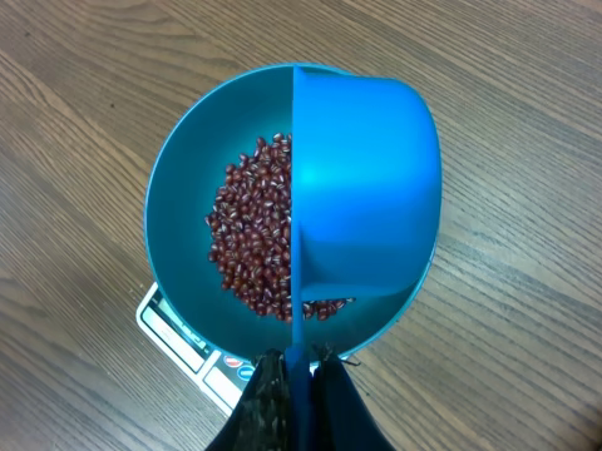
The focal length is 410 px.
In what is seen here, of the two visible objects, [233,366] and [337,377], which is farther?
[233,366]

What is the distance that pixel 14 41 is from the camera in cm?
41.7

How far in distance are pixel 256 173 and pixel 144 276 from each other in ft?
0.494

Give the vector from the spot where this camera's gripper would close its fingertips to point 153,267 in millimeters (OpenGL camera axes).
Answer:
(-88, 10, -143)

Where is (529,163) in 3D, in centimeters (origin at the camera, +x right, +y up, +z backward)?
(16.6, 4.5, -28.7)

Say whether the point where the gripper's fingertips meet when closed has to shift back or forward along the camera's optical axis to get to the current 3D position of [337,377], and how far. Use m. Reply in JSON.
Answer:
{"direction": "back", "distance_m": 0.020}

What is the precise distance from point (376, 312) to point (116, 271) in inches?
9.63

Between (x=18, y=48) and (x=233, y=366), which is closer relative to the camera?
(x=233, y=366)

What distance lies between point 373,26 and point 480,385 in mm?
286

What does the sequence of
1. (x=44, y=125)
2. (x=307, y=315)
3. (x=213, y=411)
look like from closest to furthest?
(x=307, y=315) → (x=213, y=411) → (x=44, y=125)

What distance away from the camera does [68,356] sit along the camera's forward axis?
1.199 ft

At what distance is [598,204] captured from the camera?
274mm

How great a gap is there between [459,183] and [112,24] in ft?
1.150

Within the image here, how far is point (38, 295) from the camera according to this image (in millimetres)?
380

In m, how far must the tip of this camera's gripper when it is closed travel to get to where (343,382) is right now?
0.022

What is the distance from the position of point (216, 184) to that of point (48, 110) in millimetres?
233

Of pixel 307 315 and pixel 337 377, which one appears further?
pixel 307 315

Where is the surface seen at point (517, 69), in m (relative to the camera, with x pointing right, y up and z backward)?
(0.161, 0.116, -0.296)

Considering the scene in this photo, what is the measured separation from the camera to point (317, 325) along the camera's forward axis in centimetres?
26.7

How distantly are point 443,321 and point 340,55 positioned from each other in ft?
0.735

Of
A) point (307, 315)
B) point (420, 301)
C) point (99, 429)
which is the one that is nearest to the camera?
point (307, 315)

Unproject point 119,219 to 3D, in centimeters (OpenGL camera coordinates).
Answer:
(-16.1, 0.5, -36.6)

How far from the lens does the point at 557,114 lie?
0.939 feet

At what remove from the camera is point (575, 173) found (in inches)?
11.01

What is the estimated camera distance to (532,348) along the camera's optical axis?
276 millimetres

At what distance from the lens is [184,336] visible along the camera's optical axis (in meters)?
0.323

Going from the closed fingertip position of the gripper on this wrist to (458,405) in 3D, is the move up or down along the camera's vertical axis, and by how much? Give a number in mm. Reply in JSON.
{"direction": "down", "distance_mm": 93}
